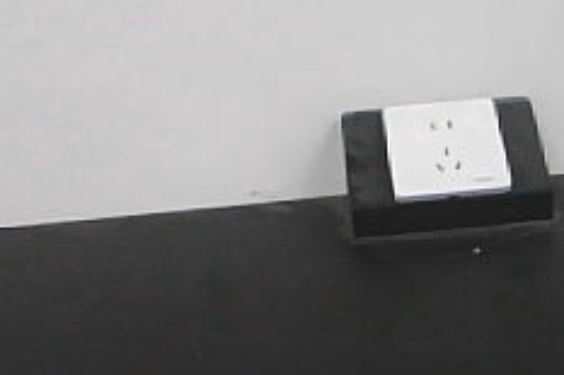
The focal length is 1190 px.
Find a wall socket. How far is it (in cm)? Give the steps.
Pixel: (446, 146)
Edges: (387, 156), (502, 143)
Size in the image = √((502 - 387)² + (156 - 143)²) = 116 px
Actual size ≈ 8.6 cm
Depth = focal length · actual size / size in the image = 1190 · 8.6 / 116 = 88.2 cm
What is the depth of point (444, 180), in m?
0.85
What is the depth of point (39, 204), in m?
0.92
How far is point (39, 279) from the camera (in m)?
0.82
